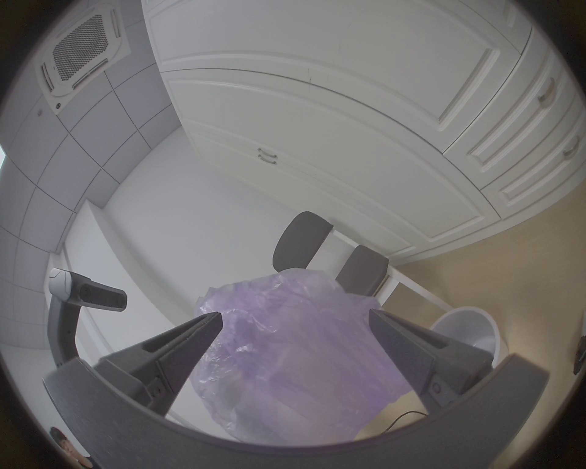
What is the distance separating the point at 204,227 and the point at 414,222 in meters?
1.40

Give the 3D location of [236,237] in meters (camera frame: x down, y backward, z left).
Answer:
(0.017, -1.184, 0.436)

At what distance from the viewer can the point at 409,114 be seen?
11.39 inches

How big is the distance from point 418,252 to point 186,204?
1.77m

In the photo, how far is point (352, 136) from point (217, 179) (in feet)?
4.14

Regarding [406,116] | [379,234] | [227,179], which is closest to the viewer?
[406,116]

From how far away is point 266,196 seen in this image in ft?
4.24

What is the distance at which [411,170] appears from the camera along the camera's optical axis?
41.9 cm

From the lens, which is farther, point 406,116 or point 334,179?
point 334,179

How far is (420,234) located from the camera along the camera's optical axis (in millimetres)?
622

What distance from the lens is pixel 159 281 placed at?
1.02 m

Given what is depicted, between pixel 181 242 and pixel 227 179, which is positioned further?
pixel 227 179

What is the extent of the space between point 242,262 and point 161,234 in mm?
801

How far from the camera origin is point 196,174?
1.33 meters

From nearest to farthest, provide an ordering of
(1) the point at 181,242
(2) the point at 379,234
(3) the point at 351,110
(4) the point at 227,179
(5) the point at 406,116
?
(5) the point at 406,116
(3) the point at 351,110
(2) the point at 379,234
(1) the point at 181,242
(4) the point at 227,179

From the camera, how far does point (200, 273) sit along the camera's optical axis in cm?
108.0

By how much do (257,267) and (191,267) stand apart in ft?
1.75

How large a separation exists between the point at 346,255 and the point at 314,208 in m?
0.52

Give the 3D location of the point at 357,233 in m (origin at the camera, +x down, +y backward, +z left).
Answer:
(-0.013, -0.922, -0.397)

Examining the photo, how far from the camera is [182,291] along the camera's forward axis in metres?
1.02

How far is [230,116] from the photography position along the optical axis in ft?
1.99

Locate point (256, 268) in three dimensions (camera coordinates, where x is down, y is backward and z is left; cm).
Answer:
(24.1, -113.2, 26.9)
